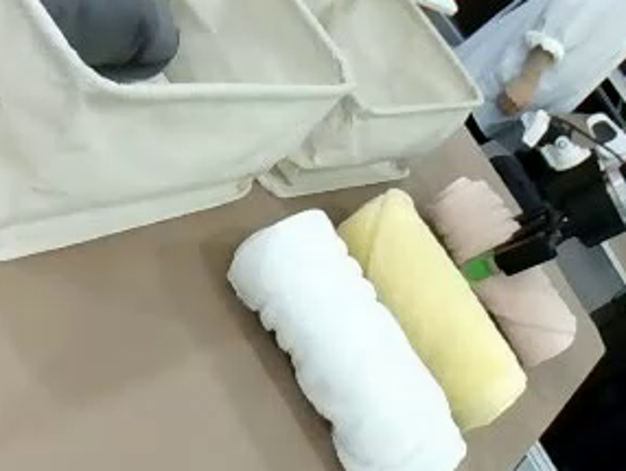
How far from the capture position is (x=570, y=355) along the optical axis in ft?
3.182

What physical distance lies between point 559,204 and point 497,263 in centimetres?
8.7

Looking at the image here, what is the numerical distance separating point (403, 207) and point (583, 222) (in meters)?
0.216

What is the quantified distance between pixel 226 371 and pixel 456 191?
0.414m

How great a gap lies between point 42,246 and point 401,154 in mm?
447

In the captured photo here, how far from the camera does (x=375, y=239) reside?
2.171 feet

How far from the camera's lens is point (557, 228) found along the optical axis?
772mm

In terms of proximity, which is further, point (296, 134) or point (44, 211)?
point (296, 134)

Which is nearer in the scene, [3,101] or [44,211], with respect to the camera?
[3,101]

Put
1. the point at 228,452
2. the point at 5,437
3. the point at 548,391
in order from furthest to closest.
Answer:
1. the point at 548,391
2. the point at 228,452
3. the point at 5,437

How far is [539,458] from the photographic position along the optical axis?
1070mm

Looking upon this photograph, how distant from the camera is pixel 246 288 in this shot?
21.47 inches

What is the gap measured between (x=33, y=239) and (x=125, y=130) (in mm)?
97

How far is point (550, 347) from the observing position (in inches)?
32.14

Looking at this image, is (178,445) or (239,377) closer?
(178,445)

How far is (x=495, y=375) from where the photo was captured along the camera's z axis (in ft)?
2.086

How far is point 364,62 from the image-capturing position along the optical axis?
896 millimetres

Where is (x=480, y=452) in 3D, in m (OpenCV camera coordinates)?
(0.150, 0.190, 0.676)

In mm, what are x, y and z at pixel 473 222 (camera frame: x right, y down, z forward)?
(169, -16, 828)

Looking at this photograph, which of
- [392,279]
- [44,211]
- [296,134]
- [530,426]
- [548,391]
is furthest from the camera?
[548,391]

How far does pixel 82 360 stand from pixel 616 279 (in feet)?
6.432

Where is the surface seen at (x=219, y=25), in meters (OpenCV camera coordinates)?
(-0.075, -0.172, 0.631)

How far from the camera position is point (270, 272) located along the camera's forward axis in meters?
0.531
